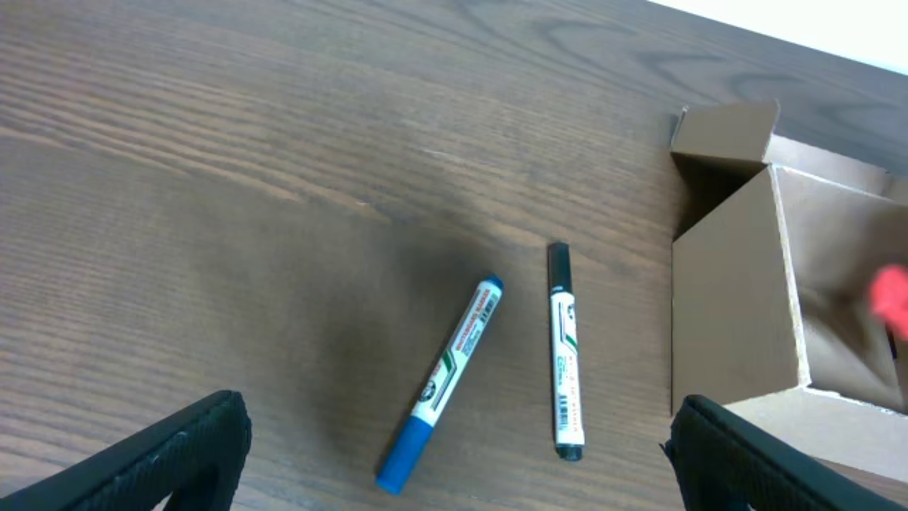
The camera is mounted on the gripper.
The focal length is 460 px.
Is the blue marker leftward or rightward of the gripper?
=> Left
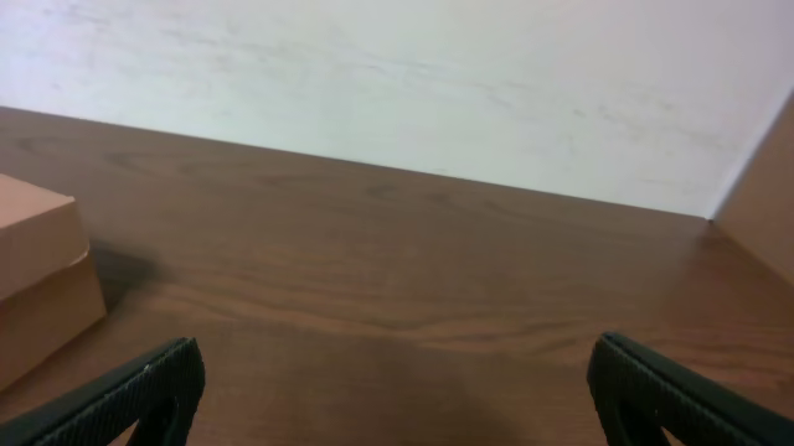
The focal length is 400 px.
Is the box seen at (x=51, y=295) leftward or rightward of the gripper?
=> Left
